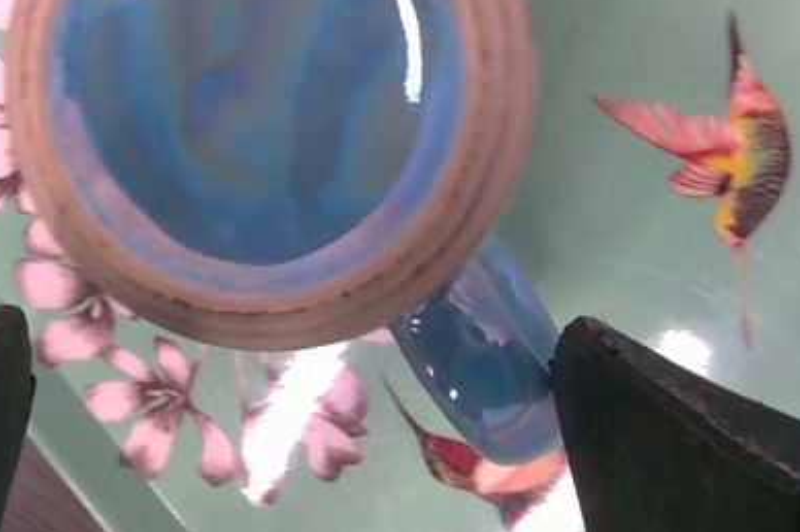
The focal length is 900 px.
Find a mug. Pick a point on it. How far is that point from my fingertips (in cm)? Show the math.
Where the fingertips would meet: pixel (288, 333), depth ~ 14.9 cm
Mug: pixel (271, 50), depth ~ 12.6 cm
Forward = object depth - fingertip depth = 12.6 - 14.9 = -2.3 cm
Right of the fingertips ~ -0.2 cm
Down from the fingertips ~ -4.3 cm
Total distance = sqrt(forward**2 + right**2 + down**2) = sqrt((-2.3)**2 + (-0.2)**2 + (-4.3)**2) = 4.9 cm
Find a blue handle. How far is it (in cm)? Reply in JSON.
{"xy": [479, 337], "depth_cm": 15.1}
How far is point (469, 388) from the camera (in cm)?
15.4
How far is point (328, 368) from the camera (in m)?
0.253
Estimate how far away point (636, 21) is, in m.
0.227
